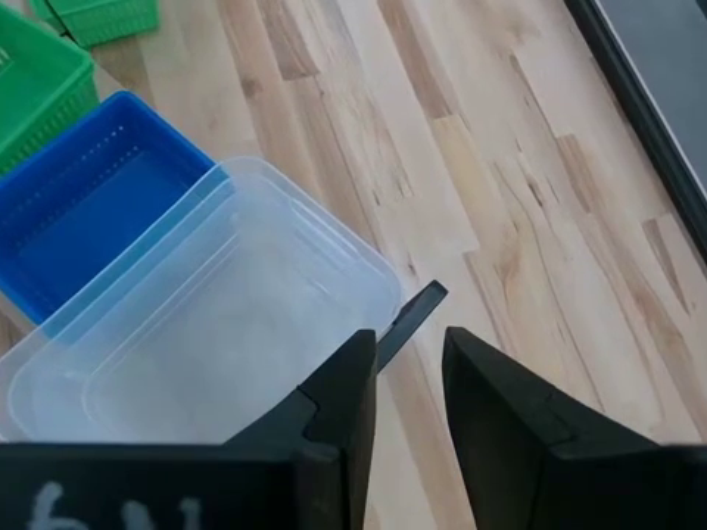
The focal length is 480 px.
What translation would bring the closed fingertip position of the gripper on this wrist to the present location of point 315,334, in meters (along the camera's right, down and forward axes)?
(-0.043, 0.037, 0.280)

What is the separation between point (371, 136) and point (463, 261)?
16.1cm

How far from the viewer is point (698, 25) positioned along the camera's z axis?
5.973 feet

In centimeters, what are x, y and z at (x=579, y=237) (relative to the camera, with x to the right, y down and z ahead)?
(23.2, -2.8, 48.5)

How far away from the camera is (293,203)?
302mm

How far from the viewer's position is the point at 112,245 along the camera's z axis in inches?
15.03

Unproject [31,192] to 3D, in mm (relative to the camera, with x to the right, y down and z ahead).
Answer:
(-231, -52, 345)

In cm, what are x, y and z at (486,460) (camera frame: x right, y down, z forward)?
(2.2, 3.2, 7.8)

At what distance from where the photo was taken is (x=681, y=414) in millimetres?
438

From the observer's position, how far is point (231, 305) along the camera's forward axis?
1.249 ft

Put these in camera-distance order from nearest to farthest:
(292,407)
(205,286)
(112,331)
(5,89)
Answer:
1. (292,407)
2. (112,331)
3. (205,286)
4. (5,89)

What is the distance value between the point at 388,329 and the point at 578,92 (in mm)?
430

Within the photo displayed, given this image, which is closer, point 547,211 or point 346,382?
point 346,382

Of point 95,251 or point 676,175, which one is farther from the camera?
point 676,175

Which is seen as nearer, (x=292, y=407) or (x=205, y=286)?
(x=292, y=407)

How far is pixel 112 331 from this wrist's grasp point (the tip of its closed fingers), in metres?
0.267

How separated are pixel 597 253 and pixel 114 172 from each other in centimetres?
45.6

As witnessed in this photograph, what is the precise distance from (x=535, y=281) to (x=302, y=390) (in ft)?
1.426

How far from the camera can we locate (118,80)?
488 millimetres

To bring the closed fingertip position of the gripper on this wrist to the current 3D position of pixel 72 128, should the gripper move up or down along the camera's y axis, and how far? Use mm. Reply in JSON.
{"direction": "up", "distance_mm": 116}

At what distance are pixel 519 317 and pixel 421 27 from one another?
34.7cm

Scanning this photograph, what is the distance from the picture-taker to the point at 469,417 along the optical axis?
86 millimetres

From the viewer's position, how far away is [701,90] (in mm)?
1722

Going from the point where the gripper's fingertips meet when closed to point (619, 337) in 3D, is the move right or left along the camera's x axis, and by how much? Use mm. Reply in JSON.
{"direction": "right", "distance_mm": 245}

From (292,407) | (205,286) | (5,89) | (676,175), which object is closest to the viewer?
(292,407)

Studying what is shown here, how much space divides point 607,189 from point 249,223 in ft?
1.264

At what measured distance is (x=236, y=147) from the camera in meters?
0.481
